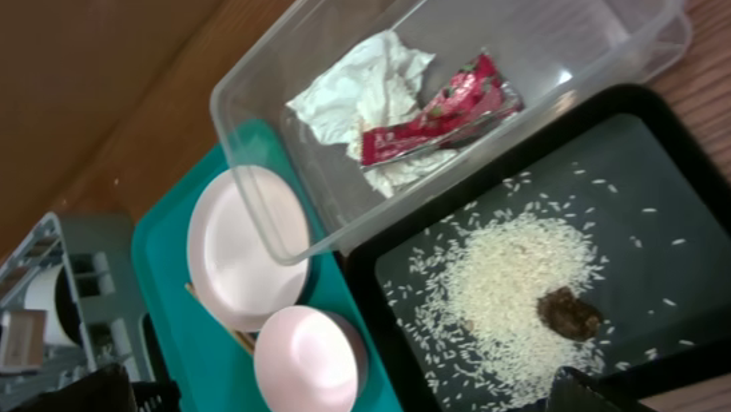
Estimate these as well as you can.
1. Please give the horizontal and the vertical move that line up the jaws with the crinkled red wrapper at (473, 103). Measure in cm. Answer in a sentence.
To center the crinkled red wrapper at (473, 103) on the tool axis, the gripper moves 10.7 cm to the right and 1.8 cm up.
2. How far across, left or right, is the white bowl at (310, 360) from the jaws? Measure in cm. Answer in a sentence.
To be in line with the white bowl at (310, 360), the fingertips should slide 3.1 cm to the left.
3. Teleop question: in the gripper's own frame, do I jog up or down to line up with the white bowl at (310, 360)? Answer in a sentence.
In the gripper's own frame, pointing straight at the white bowl at (310, 360) requires the gripper to move down.
